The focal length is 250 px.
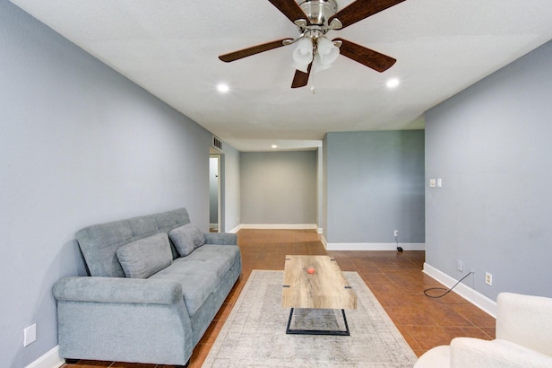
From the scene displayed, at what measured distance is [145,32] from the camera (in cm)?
185

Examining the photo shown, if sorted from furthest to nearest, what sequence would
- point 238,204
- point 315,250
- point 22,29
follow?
point 238,204
point 315,250
point 22,29

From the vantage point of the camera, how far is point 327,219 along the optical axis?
527cm

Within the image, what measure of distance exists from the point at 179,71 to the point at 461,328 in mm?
3636

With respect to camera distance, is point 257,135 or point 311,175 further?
point 311,175

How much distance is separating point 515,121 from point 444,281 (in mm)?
2148

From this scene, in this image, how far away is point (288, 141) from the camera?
6224 millimetres

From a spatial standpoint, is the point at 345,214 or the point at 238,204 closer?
the point at 345,214

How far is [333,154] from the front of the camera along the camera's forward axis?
5.24 m

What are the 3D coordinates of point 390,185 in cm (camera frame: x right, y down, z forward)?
(234, 3, 514)

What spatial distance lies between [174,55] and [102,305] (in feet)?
6.70

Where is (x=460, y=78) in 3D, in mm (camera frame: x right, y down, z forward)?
(1950, -1115, 2665)

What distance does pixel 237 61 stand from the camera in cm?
226

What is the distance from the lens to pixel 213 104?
3.42m

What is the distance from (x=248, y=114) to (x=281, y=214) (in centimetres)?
453

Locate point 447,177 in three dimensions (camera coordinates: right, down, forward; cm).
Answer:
(228, -9, 333)

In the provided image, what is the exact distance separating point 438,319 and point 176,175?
363cm

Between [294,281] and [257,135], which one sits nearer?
[294,281]

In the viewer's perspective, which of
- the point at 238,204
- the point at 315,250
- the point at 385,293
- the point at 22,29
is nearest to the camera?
the point at 22,29

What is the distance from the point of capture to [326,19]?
1562 millimetres

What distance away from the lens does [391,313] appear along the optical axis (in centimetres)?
256

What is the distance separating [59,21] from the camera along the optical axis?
173 centimetres

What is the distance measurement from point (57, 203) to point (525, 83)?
3.95 meters
